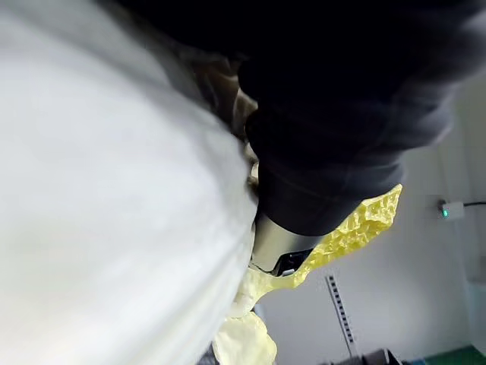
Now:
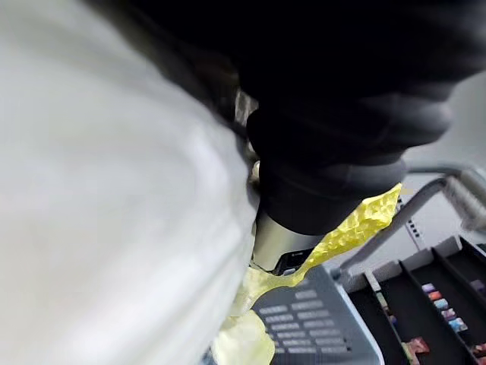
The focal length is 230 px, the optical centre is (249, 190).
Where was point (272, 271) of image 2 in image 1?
on the gripper
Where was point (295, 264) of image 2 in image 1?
on the gripper
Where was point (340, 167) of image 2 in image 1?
on the gripper
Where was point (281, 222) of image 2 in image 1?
on the gripper
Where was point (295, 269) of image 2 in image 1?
on the gripper
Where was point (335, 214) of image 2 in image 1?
on the gripper
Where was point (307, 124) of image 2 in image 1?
on the gripper
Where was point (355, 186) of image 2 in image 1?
on the gripper
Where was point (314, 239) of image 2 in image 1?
on the gripper
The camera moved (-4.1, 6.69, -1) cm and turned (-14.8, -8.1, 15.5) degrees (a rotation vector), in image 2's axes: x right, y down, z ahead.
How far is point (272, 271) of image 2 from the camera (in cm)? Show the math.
Match in image 1: it moves with the camera, so can't triangulate
Depth by eye ~ 8.8 cm
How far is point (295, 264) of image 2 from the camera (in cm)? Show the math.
Match in image 1: it moves with the camera, so can't triangulate
Depth by eye ~ 9.0 cm
